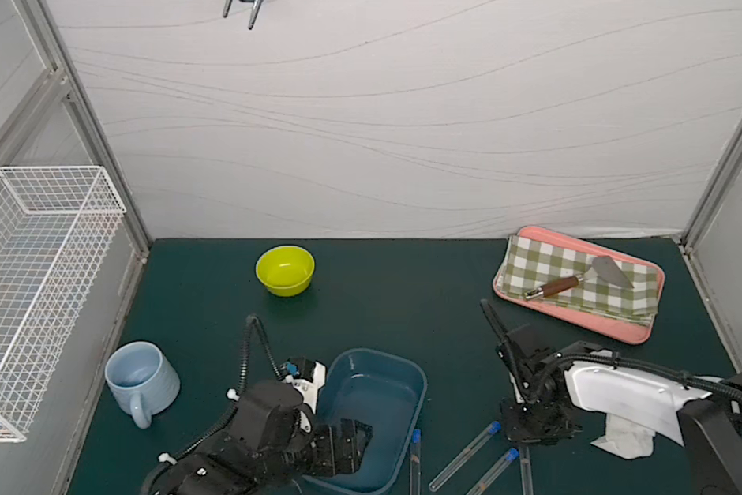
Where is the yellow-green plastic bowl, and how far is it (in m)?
(283, 270), 1.146 m
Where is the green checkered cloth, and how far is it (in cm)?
(525, 265), 119.0 cm
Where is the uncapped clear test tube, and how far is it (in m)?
(414, 458), 0.917 m
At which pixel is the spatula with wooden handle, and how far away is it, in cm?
(602, 268), 118.1 cm
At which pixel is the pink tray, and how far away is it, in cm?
(639, 334), 107.3 cm
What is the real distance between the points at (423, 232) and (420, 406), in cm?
43.2
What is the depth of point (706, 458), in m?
0.493
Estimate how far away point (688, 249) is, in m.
1.262
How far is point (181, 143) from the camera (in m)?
1.076
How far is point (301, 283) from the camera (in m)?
1.096
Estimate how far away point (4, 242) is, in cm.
78.6
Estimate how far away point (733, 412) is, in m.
0.548
